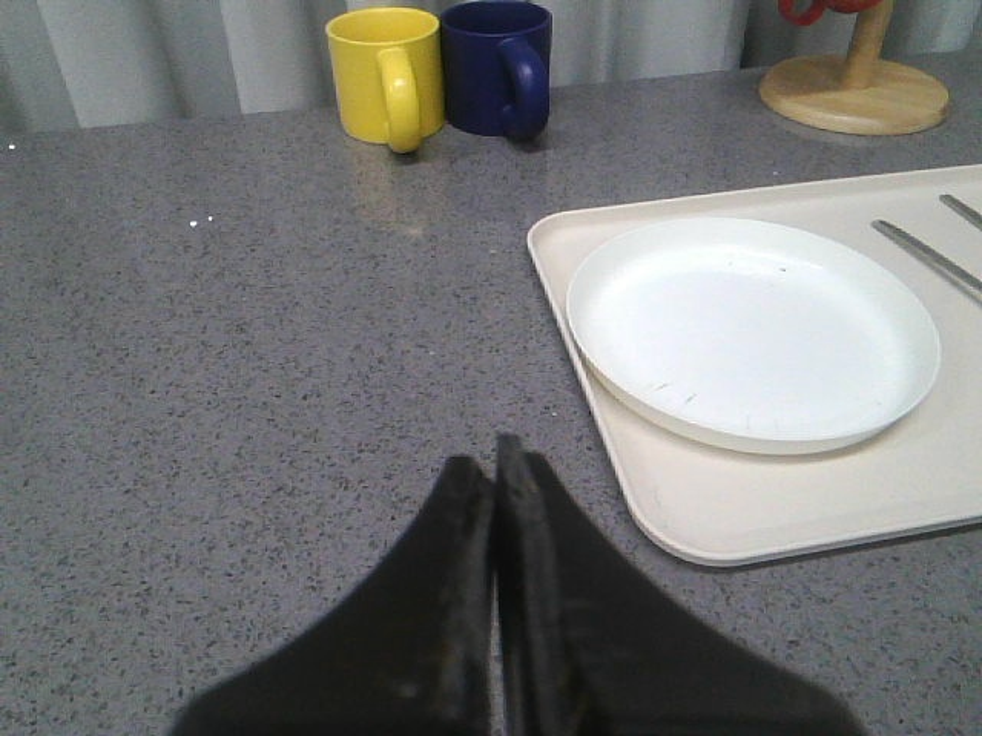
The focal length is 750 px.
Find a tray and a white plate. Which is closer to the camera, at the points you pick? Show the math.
Tray: pixel (717, 506), depth ≈ 32.4 cm
White plate: pixel (752, 336), depth ≈ 40.6 cm
Comparison: 32.4 < 40.6
Closer to the camera: tray
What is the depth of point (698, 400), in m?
0.37
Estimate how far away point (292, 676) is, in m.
0.06
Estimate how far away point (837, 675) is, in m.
0.27
